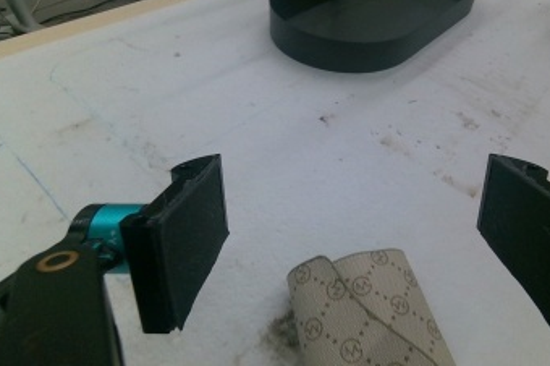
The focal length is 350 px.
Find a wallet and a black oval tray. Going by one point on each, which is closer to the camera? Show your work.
Wallet: pixel (366, 313), depth ≈ 14.3 cm
Black oval tray: pixel (376, 18), depth ≈ 39.1 cm
Comparison: 14.3 < 39.1
Closer: wallet
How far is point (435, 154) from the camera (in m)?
0.254
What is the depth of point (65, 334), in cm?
4.7
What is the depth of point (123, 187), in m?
0.215
